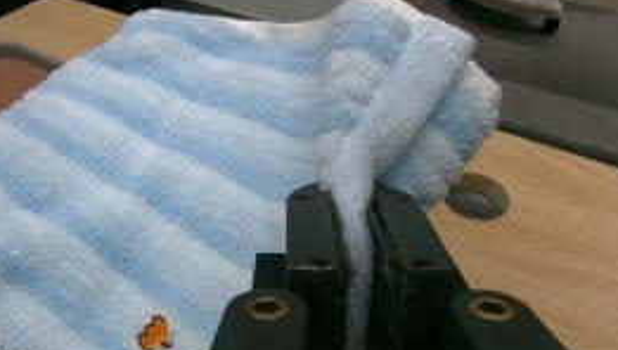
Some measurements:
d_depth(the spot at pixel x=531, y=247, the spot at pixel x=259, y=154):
18.0 cm
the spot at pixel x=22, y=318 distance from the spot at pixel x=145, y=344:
2.9 cm
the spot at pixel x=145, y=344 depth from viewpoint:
11.3 cm
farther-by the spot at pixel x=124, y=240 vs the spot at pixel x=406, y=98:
2.4 cm
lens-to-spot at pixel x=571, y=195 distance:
38.0 cm
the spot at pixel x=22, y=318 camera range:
11.4 cm
